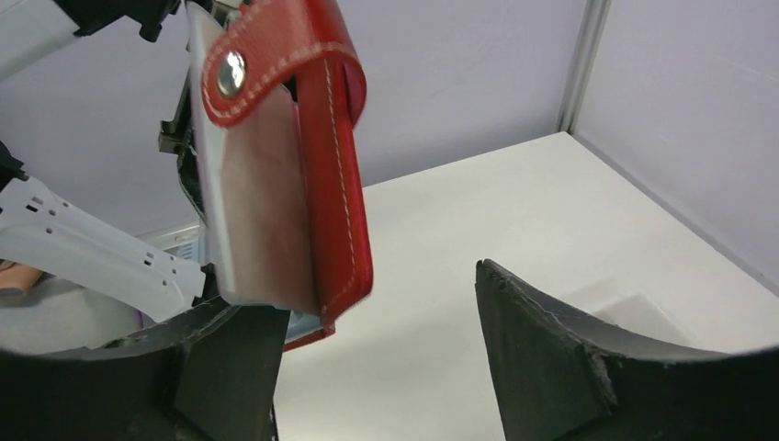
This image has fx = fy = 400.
end effector tip to the red cover seen at <287, 36> distance ... 8.4 cm
